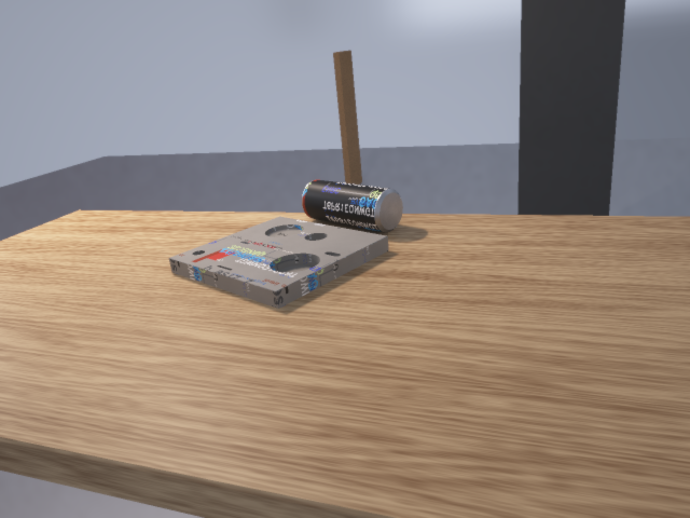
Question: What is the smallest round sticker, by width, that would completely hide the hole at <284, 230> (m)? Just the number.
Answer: 0.047

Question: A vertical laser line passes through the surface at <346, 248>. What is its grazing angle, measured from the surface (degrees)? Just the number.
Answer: 89

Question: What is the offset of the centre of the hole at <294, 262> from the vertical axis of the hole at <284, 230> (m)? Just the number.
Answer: 0.112

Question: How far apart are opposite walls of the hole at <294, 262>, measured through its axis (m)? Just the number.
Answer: 0.052

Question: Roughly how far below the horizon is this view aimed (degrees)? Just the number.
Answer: 21

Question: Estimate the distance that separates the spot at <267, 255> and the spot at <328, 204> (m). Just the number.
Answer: 0.142

